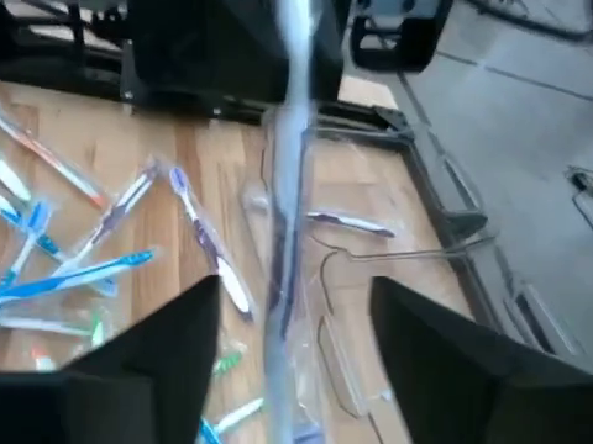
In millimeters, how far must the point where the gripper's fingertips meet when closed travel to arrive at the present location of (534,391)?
63

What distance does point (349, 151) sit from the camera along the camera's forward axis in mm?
603

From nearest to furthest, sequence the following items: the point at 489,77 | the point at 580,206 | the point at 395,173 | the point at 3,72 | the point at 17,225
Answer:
the point at 17,225
the point at 3,72
the point at 395,173
the point at 580,206
the point at 489,77

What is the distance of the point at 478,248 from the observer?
21.73 inches

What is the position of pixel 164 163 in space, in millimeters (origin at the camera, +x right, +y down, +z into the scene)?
(-147, -65, 439)

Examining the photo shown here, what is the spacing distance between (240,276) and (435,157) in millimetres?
387

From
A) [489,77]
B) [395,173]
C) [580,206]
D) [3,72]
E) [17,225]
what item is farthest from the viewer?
[489,77]

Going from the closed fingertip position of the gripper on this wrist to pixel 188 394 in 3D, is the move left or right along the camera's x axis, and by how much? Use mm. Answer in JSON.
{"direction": "left", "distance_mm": 21}

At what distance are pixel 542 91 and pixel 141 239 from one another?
175.01 inches

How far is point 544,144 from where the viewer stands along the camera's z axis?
3252 millimetres

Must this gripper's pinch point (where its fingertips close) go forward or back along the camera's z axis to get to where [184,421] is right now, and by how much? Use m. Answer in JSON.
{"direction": "back", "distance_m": 0.036}

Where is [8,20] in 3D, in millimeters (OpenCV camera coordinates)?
(-109, -76, 141)

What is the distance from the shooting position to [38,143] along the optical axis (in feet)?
1.259

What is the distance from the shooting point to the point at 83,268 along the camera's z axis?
1.058ft

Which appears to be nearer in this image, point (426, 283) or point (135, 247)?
point (135, 247)

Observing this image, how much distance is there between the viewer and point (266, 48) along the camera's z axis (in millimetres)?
95

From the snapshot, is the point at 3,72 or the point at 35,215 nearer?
the point at 35,215

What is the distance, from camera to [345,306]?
43.8 cm

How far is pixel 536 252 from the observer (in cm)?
236.1

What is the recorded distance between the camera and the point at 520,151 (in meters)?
3.034

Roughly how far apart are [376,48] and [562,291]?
2.493 metres

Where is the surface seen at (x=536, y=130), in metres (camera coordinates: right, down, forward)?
(1.892, -0.728, 3.363)

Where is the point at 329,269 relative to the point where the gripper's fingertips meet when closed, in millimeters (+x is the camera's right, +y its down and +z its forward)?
(35, 34, 349)

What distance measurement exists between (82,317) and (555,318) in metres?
0.436

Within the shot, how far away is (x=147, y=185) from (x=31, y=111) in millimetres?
153

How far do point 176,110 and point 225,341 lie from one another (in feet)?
0.989

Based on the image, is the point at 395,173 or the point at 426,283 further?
the point at 395,173
